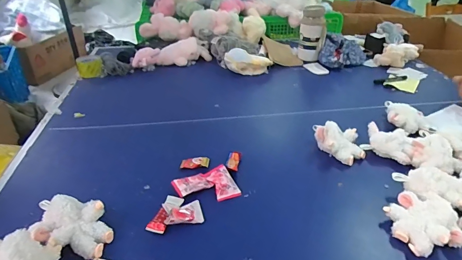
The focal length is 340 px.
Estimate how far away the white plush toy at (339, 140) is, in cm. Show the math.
Opposite edges: (313, 126), (364, 157)
Physical span ≈ 14.7 cm
Apparent span = sqrt((364 - 313)^2 + (157 - 126)^2) = 60 px
Depth = focal length * physical span / apparent span = 340 * 14.7 / 60 = 83.3 cm
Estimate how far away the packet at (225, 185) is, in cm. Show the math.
Opposite edges: (214, 168), (231, 198)
Physical span ≈ 7.5 cm
Apparent span = sqrt((231 - 214)^2 + (198 - 168)^2) = 34 px
Depth = focal length * physical span / apparent span = 340 * 7.5 / 34 = 75.0 cm
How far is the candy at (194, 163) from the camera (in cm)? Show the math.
Opposite edges: (180, 164), (209, 161)
Physical span ≈ 7.0 cm
Apparent span = sqrt((209 - 180)^2 + (164 - 161)^2) = 29 px
Depth = focal length * physical span / apparent span = 340 * 7.0 / 29 = 82.1 cm
